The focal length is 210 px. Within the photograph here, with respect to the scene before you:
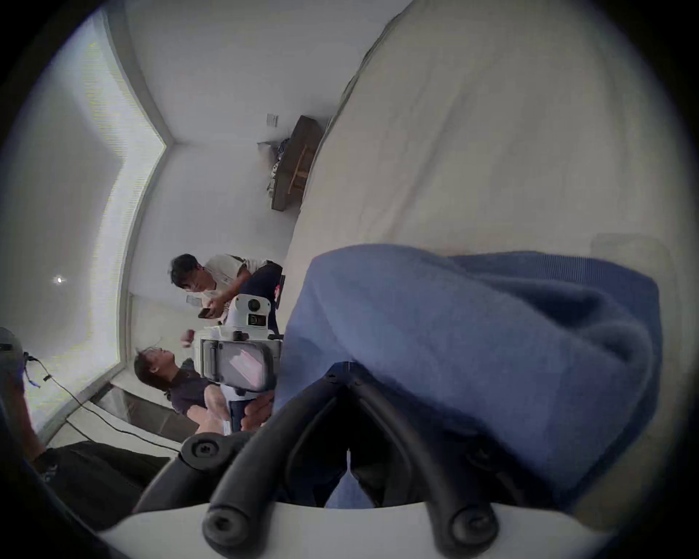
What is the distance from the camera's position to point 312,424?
0.201ft

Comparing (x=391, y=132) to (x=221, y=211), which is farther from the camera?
(x=221, y=211)

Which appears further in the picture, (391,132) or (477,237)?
(391,132)

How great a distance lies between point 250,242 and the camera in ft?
6.912

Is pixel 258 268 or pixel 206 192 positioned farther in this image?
pixel 206 192

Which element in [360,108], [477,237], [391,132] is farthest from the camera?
[360,108]

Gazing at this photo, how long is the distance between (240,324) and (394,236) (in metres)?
0.180

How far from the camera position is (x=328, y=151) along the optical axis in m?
0.691

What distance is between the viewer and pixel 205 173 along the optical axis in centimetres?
183.9

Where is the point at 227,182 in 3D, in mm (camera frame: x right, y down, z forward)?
(-1396, -1111, 1940)

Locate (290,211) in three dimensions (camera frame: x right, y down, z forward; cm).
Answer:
(-67.3, -78.8, 223.5)

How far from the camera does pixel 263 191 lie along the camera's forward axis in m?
2.088

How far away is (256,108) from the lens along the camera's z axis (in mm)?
1247

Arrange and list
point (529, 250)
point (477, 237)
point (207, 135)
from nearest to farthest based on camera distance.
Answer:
point (529, 250), point (477, 237), point (207, 135)

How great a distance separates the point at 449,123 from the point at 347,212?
0.617 ft

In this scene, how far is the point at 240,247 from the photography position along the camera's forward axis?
2.070 metres

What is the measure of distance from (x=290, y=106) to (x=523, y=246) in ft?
6.225

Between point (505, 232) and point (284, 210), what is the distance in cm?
240.6

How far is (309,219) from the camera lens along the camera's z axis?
63.6 centimetres

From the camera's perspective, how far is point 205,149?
1.791m

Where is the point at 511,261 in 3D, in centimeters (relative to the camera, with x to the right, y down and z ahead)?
(6.6, -0.7, 6.7)

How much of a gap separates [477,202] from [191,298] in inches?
102.90

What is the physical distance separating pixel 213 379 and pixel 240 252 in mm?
2251
